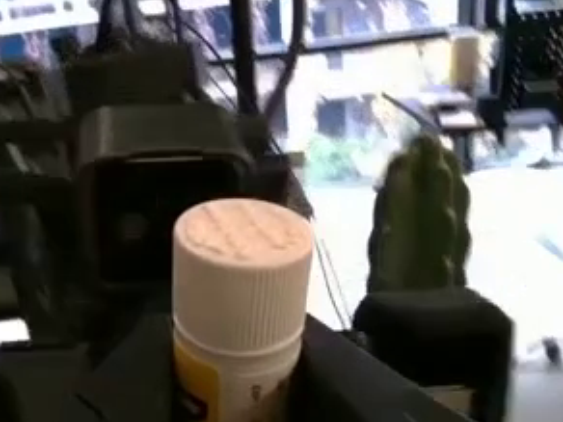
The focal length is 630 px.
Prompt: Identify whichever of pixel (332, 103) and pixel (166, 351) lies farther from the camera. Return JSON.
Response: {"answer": "pixel (332, 103)"}

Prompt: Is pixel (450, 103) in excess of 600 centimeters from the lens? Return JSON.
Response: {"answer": false}

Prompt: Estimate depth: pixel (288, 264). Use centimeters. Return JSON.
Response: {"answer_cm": 8}

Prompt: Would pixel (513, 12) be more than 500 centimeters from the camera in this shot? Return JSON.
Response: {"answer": false}

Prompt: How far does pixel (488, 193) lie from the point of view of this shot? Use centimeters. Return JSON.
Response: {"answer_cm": 367}

